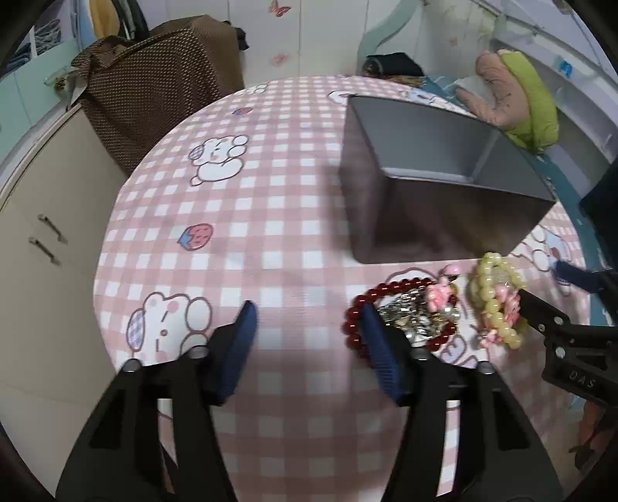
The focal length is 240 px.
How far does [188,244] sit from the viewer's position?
0.149 m

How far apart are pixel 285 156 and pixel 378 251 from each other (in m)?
0.125

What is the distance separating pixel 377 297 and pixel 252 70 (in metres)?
1.492

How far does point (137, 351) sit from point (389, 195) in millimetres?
163

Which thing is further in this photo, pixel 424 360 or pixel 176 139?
pixel 176 139

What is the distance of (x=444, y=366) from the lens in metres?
0.067

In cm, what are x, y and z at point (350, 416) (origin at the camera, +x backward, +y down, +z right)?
(-9.5, 8.4, 2.0)

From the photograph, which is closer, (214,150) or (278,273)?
(278,273)

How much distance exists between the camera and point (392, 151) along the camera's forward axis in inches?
6.95

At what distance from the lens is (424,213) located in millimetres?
105

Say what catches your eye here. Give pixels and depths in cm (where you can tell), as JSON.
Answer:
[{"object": "pale yellow-green bead bracelet", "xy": [498, 304]}, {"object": "brown dotted bag", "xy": [163, 80], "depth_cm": 46.3}, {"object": "dark red bead bracelet", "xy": [391, 291]}, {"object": "round table", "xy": [270, 216], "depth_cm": 16.2}, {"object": "empty grey metal box", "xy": [444, 182], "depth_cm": 8.8}]

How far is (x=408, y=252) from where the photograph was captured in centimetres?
13.4

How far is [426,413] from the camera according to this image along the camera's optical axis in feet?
0.157

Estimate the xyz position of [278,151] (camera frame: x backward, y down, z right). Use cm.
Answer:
(-20.6, -9.0, -2.8)

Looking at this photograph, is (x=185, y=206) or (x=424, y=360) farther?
(x=185, y=206)

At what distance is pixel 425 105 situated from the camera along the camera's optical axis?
138 mm

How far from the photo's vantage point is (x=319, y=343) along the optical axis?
0.117 meters

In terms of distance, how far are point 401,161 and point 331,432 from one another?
0.203 meters
